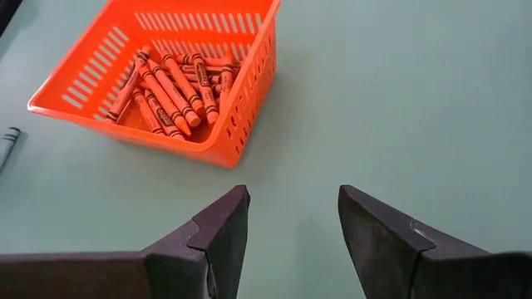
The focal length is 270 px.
The orange-red crayon at <176, 116> lies roughly one hundred twenty-three millimetres from the fingertips.
The gripper is lined up with the orange basket at <208, 26> once it moves fifty-five millimetres to the left and seventy-five millimetres up.
With respect to the gripper tips, the lateral displacement of the blue-grey crayon at <10, 134> is two hundred sixty-four millimetres to the left.
The approach depth from the fingertips to the orange basket at <208, 26> is about one hundred twenty-four millimetres.
Depth-wise, along the approach, the blue-grey crayon at <10, 134> lies in front of the fingers by one hundred fifty-five millimetres.
